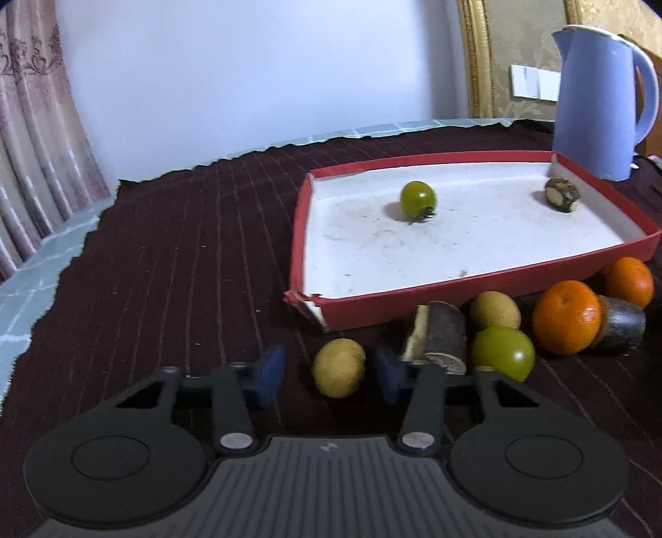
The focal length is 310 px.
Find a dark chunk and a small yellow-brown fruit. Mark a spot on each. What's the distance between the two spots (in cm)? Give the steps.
Dark chunk: at (562, 195), depth ≈ 23.4 cm
Small yellow-brown fruit: at (339, 367), depth ≈ 13.1 cm
Gap across the image ≈ 25.5 cm
Depth gap = 23.4 − 13.1 = 10.3 cm
Total distance = √(gap across the image² + depth gap²) = √(25.5² + 10.3²) = 27.5 cm
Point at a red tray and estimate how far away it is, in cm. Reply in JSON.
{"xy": [476, 286], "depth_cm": 16.1}
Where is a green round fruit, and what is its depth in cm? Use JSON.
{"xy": [503, 352], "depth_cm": 12.3}
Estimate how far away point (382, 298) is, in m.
0.16
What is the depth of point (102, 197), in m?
0.90
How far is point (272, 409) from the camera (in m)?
0.15
